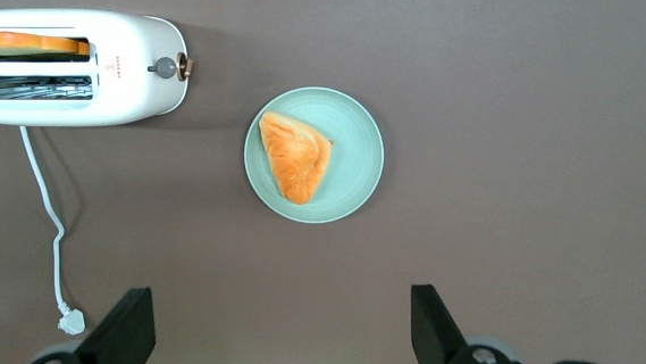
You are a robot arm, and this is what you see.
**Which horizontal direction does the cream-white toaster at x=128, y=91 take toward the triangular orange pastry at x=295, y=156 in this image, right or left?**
right

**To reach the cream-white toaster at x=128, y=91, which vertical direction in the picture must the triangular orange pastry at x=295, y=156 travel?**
up

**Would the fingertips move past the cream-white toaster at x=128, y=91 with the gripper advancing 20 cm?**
no

